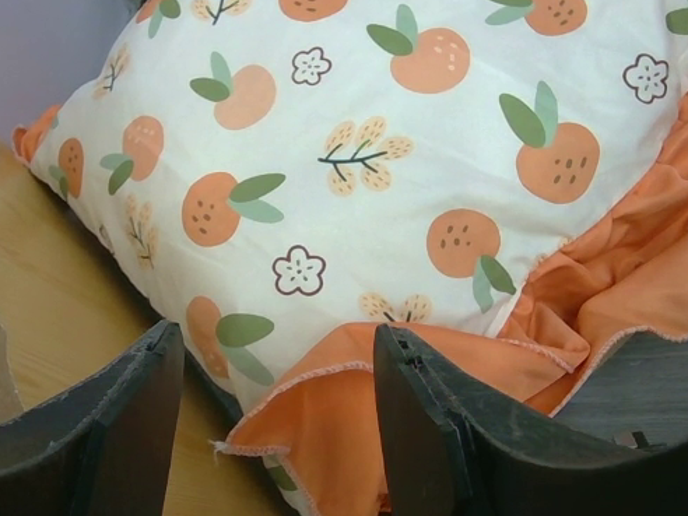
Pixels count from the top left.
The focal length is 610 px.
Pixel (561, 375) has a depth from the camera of 10in.
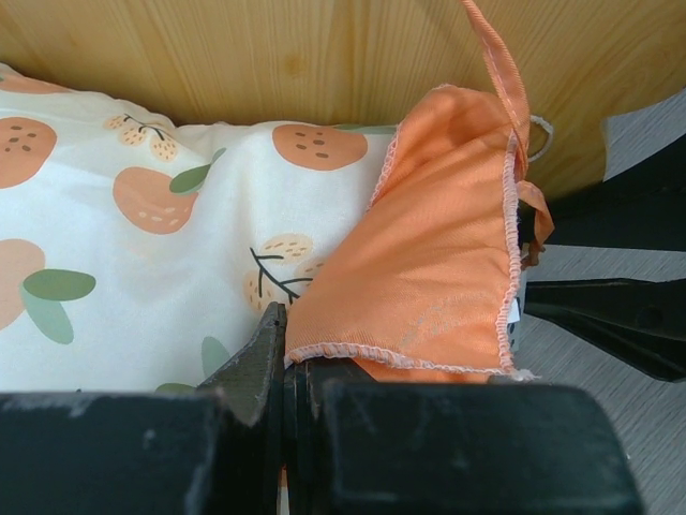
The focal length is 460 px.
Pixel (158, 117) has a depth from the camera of 9in.
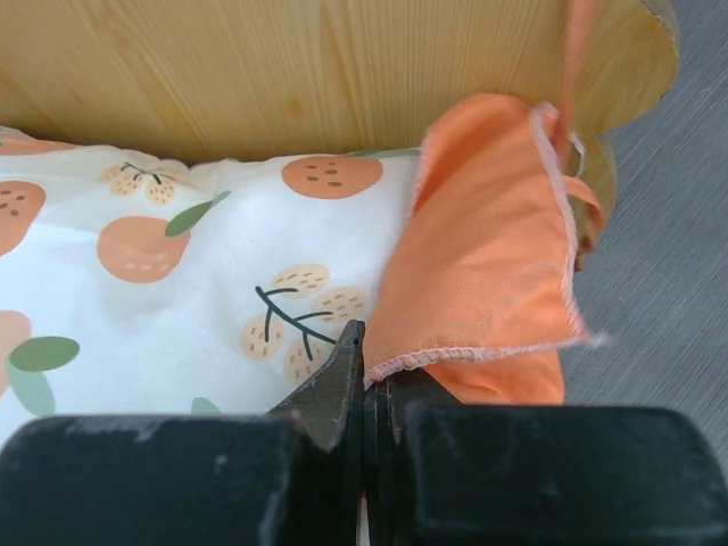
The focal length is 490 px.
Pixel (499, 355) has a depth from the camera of 4in.
